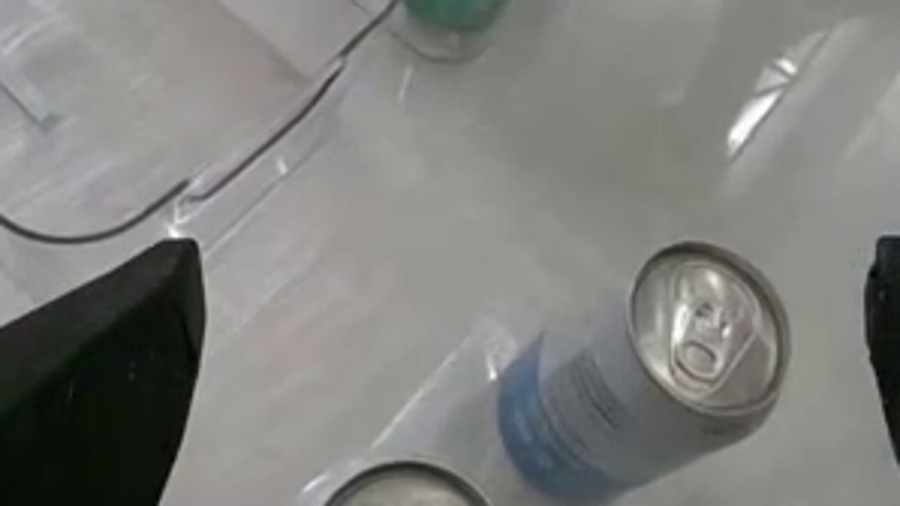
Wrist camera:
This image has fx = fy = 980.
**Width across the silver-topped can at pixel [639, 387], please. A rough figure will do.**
5 centimetres

